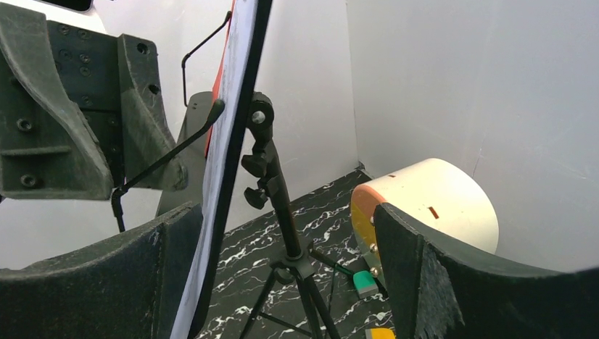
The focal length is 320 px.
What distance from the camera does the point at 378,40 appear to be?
76.0 centimetres

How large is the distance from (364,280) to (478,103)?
0.424 metres

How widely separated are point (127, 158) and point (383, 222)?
0.160 meters

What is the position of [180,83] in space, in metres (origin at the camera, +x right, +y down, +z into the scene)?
(-0.250, -0.181, 0.662)

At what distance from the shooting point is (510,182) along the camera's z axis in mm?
574

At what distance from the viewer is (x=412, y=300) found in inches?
3.90

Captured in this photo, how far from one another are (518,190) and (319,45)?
54.4 centimetres

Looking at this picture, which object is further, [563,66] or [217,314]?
[217,314]

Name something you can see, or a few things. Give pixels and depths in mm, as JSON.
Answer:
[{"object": "tripod pole", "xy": [281, 204], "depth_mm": 363}]

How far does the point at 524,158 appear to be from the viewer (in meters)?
0.535

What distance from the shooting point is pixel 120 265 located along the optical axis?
82 millimetres

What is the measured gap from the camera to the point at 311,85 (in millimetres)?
834

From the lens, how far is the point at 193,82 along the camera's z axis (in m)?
0.679

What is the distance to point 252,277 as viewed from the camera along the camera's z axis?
75.5cm

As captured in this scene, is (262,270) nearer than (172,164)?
No

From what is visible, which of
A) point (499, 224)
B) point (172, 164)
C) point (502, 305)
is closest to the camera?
point (502, 305)

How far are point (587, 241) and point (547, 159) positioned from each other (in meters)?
0.143

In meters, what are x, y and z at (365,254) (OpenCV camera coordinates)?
(0.146, 0.187, 0.686)
